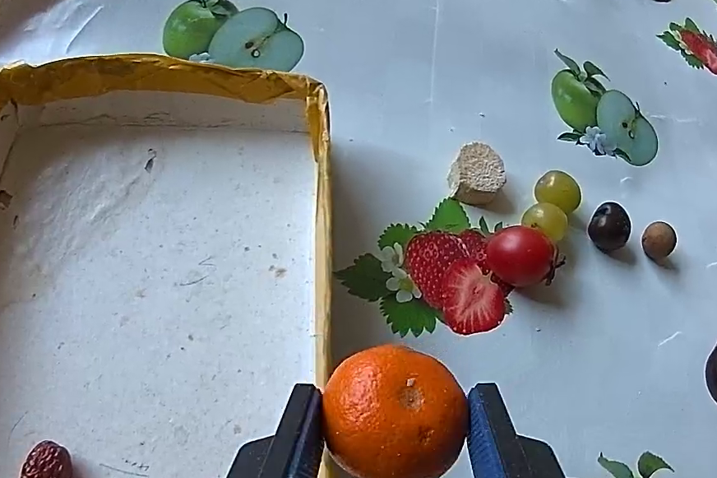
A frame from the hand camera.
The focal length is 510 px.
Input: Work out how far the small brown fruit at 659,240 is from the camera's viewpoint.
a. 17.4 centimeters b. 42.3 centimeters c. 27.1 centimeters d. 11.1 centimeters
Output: c
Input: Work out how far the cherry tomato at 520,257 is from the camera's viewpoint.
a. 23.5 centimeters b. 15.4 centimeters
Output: a
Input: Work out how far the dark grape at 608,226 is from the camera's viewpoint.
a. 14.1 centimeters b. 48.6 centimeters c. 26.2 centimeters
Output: c
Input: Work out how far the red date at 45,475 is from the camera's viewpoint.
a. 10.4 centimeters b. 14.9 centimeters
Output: b
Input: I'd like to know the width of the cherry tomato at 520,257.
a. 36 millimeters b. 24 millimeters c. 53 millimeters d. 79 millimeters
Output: a
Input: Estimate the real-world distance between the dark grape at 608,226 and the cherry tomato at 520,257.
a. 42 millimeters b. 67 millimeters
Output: b
